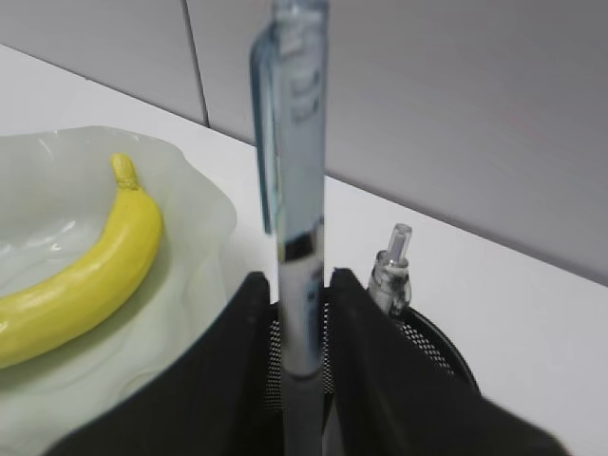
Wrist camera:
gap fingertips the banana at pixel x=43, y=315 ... 15.9 centimetres
